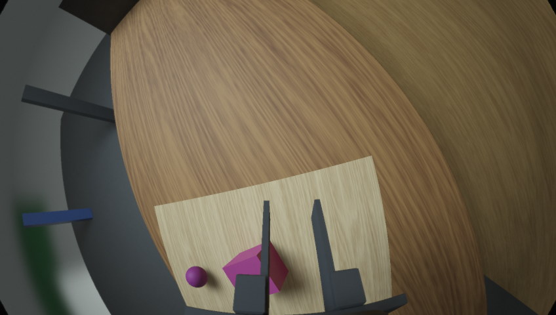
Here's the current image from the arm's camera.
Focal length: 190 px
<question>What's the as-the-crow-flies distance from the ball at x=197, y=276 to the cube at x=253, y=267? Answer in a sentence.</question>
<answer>The estimated distance from the cube at x=253, y=267 to the ball at x=197, y=276 is 12.8 centimeters.</answer>
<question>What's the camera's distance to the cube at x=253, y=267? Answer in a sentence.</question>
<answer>Measured from the camera, the cube at x=253, y=267 is 21.1 centimeters away.</answer>
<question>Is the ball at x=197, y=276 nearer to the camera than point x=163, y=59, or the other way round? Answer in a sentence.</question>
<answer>Of point x=163, y=59 and the ball at x=197, y=276, the shallower in depth is the ball at x=197, y=276.</answer>
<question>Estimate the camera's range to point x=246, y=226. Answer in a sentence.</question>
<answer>The distance from the camera to point x=246, y=226 is 27.6 centimeters.</answer>
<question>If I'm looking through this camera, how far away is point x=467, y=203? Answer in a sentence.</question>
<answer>Point x=467, y=203 sits 41.3 centimeters from the camera.</answer>
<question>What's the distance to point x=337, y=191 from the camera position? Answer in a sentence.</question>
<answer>Point x=337, y=191 is at a depth of 24.9 centimeters.</answer>
